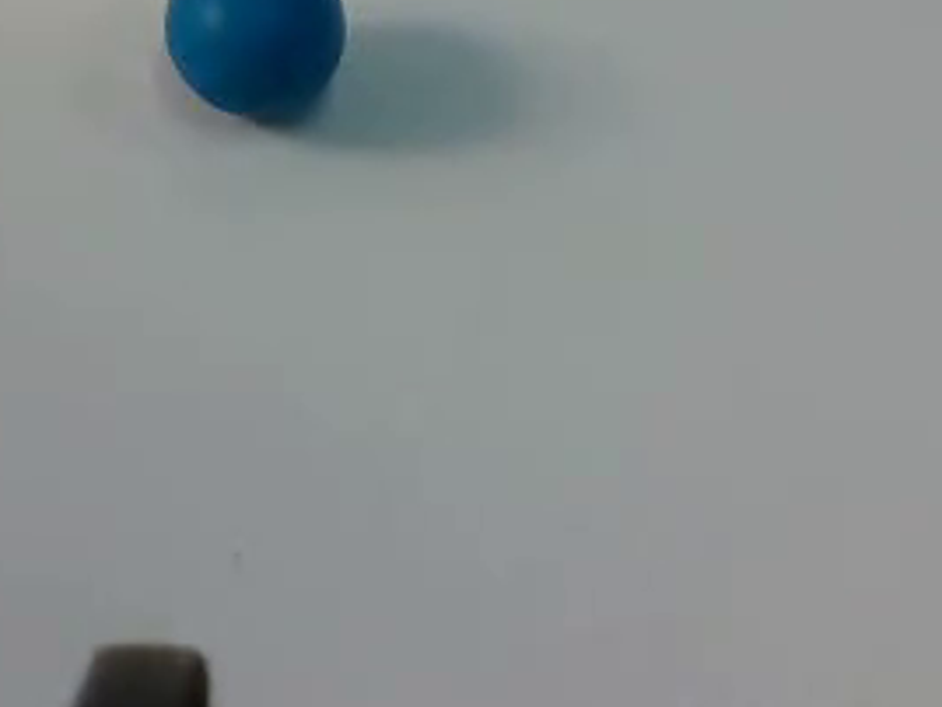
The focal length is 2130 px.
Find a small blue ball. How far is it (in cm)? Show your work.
Position in the image: (253, 22)
Edge pixels: (166, 31), (344, 31)
Span in the image = 344 - 166 = 178 px
True span ≈ 4.3 cm
Distance = focal length * true span / span in the image = 2130 * 4.3 / 178 = 51.5 cm
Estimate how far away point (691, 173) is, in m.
0.511
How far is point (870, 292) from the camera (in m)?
0.486
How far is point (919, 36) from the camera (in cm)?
53.8
